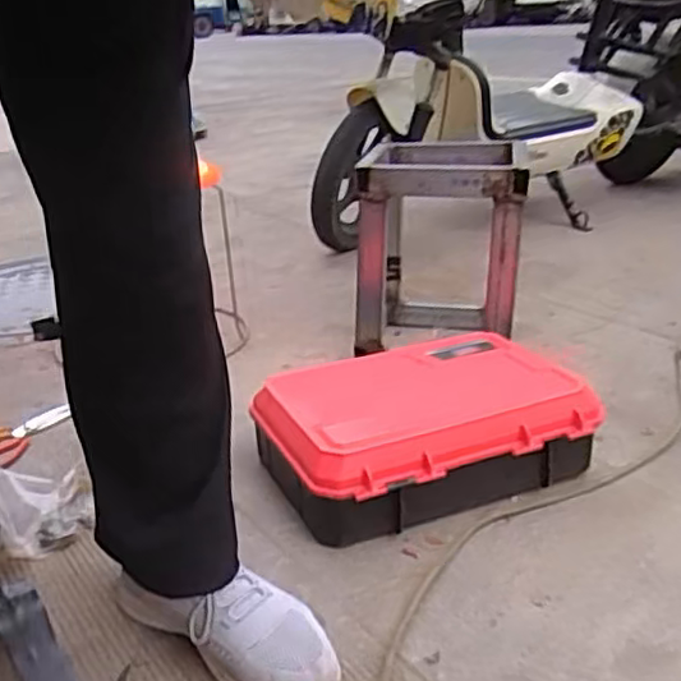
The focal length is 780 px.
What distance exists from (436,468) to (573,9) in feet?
5.586

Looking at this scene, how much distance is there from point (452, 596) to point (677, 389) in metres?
0.599

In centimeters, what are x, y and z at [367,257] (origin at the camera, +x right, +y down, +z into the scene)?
(3.8, -12.2, 116.6)

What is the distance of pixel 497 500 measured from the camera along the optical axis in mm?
902

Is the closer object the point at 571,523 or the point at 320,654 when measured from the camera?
the point at 320,654

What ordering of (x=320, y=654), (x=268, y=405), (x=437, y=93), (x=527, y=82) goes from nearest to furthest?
(x=320, y=654) → (x=268, y=405) → (x=437, y=93) → (x=527, y=82)

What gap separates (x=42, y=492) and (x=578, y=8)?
188.3 centimetres

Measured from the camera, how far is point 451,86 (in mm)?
1880

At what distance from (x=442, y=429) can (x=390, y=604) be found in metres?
0.205

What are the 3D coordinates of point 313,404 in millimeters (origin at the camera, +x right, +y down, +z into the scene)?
(-32, 74, 899)

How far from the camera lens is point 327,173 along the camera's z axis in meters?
1.695

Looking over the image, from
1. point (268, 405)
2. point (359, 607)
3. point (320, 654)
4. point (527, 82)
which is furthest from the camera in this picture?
point (527, 82)

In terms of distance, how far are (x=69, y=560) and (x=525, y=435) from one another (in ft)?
1.696

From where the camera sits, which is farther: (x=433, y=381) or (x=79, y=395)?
(x=433, y=381)

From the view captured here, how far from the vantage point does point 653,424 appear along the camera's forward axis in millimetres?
1089

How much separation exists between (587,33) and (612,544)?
168.2 cm

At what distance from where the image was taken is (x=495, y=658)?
0.697 m

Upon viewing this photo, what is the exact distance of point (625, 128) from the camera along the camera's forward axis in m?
2.142

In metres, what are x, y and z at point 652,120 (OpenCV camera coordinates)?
(0.881, -0.622, 2.328)

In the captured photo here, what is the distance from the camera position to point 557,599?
76.6cm

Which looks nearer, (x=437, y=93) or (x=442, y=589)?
(x=442, y=589)

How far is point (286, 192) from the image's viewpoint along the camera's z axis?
2585 millimetres

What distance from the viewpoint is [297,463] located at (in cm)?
85.0
